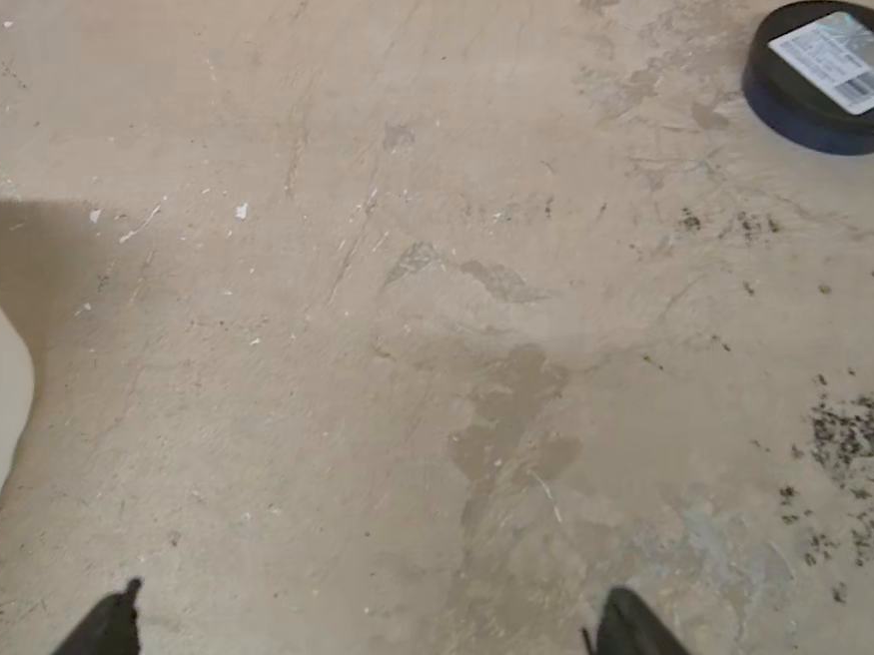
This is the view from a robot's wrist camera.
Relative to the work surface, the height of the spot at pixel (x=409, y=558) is 0.0 inches.
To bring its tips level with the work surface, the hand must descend 5.7 inches.
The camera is 9.9 inches above the work surface.
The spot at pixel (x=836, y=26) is 0.9 inches above the work surface.
